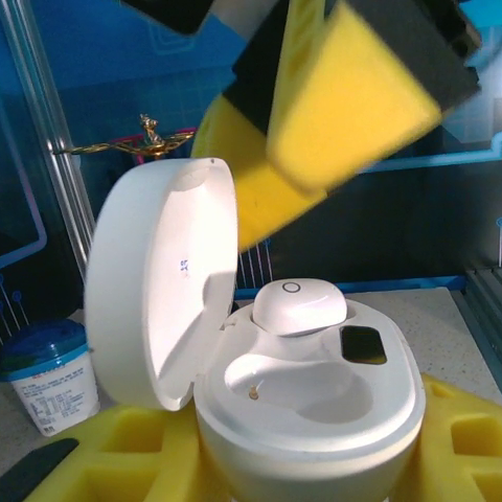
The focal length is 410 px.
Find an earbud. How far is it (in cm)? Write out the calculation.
Location: (291, 307)
Edges: (253, 307), (346, 307)
Size in pixels = 346 − 253 = 93 px
True size ≈ 2.0 cm
Depth = focal length × true size / size in pixels = 410 × 2.0 / 93 = 8.8 cm
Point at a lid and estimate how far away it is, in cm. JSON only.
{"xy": [163, 250], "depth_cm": 7.2}
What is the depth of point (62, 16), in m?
0.69
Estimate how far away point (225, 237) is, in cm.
9.6
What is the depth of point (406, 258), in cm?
75.6
